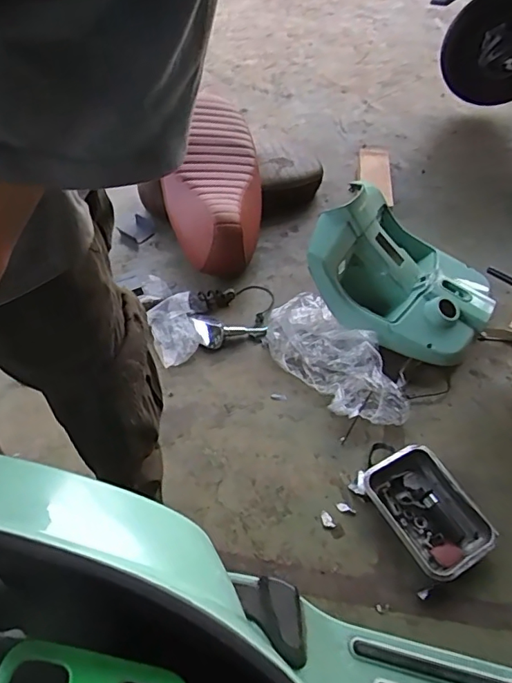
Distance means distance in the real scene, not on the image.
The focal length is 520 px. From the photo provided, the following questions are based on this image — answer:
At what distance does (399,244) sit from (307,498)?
2.544 ft

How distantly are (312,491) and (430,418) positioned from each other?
1.210 ft

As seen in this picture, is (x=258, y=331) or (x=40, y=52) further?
(x=258, y=331)

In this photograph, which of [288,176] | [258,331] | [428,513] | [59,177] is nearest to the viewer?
[59,177]

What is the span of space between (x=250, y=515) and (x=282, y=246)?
2.941ft

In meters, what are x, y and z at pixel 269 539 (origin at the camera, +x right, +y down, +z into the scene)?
(0.030, 0.418, 1.120)

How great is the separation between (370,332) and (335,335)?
9.5 centimetres

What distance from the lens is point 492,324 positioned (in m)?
1.461

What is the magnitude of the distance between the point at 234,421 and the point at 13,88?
1129 mm

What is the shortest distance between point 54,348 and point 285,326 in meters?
0.914

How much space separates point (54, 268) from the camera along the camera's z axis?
1.472ft

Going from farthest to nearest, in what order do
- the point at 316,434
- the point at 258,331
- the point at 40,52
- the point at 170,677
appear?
1. the point at 258,331
2. the point at 316,434
3. the point at 170,677
4. the point at 40,52

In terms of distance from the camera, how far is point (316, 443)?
1233 millimetres

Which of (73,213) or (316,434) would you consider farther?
(316,434)

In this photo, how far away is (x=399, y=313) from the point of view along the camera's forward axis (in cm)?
135.2

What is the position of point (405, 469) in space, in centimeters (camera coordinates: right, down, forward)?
(33.4, 28.6, 117.1)

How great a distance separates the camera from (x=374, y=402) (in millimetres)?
1248

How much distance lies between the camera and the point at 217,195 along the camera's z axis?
1.511 m

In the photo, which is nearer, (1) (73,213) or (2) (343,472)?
(1) (73,213)

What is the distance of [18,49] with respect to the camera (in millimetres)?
185

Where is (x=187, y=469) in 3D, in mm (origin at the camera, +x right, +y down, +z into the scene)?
(-157, 295, 1211)

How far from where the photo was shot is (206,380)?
135.9cm

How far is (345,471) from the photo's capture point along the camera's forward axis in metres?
1.181
